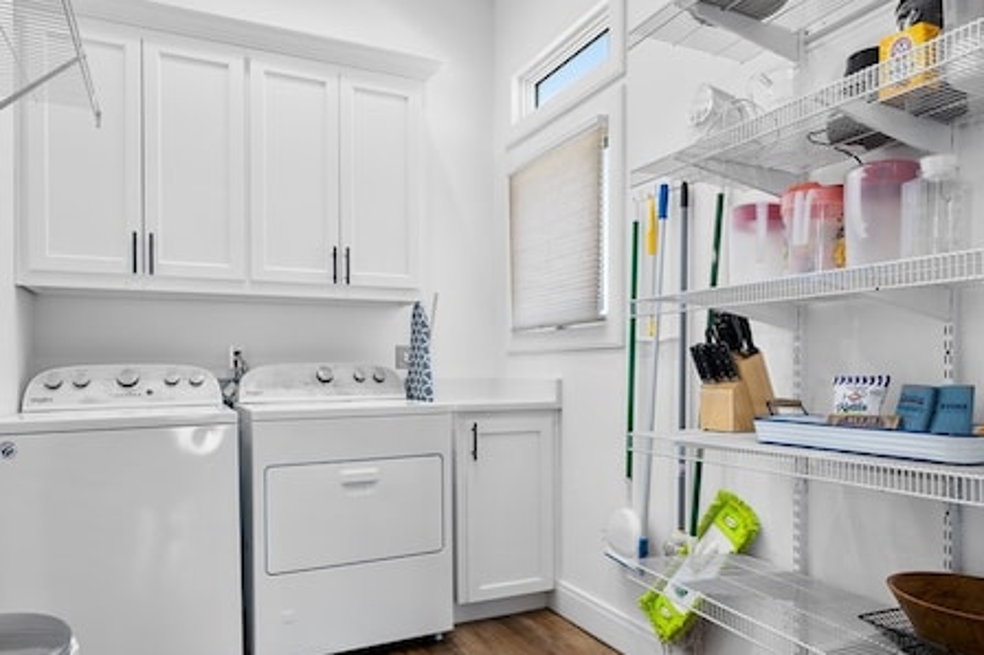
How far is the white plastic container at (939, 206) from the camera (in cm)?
142.4
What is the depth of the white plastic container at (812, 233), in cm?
157.9
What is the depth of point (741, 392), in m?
1.860
